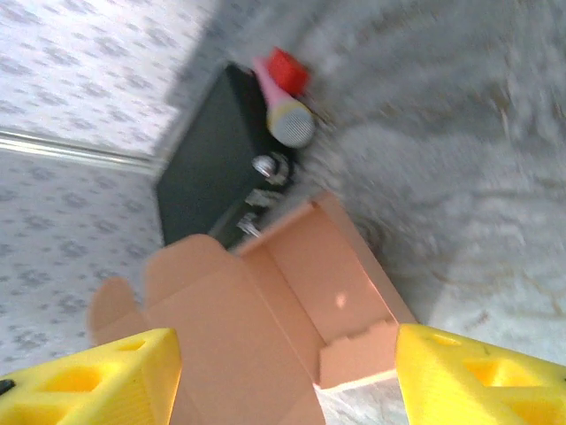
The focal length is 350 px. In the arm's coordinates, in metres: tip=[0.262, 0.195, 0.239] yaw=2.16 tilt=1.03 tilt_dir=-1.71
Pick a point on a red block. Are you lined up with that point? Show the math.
Red block: pixel (287, 73)
Where the gripper would land if it went straight down: (548, 294)
Offset right in the picture: about -0.224 m
Offset up in the picture: about 0.260 m
Picture right, in the arm's axes = (cos(yaw), sin(yaw)) = (cos(2.16), sin(2.16)) = (-0.556, 0.831)
Picture up, in the arm's axes = (-sin(yaw), cos(yaw)) = (-0.831, -0.556)
Move = offset right * picture right + offset up * picture up = -0.224 * (-0.556, 0.831) + 0.260 * (-0.831, -0.556) = (-0.092, -0.331) m
Goal = tip + move = (0.262, 0.195) + (-0.092, -0.331) = (0.170, -0.136) m
Length of the move = sqrt((-0.092)^2 + (-0.331)^2) = 0.344 m
Lined up (within 0.02 m)? 0.344 >= 0.02, so no
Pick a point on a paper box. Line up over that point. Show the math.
Paper box: pixel (297, 312)
Where the gripper would land if it went straight down: (548, 294)
Offset right in the picture: about -0.197 m
Offset up in the picture: about -0.021 m
Picture right, in the arm's axes = (cos(yaw), sin(yaw)) = (cos(2.16), sin(2.16)) = (-0.556, 0.831)
Picture up, in the arm's axes = (-sin(yaw), cos(yaw)) = (-0.831, -0.556)
Move = offset right * picture right + offset up * picture up = -0.197 * (-0.556, 0.831) + (-0.021) * (-0.831, -0.556) = (0.127, -0.152) m
Goal = tip + move = (0.262, 0.195) + (0.127, -0.152) = (0.389, 0.043) m
Length of the move = sqrt(0.127^2 + (-0.152)^2) = 0.198 m
Lined up before the move (within 0.02 m)? 0.198 >= 0.02, so no
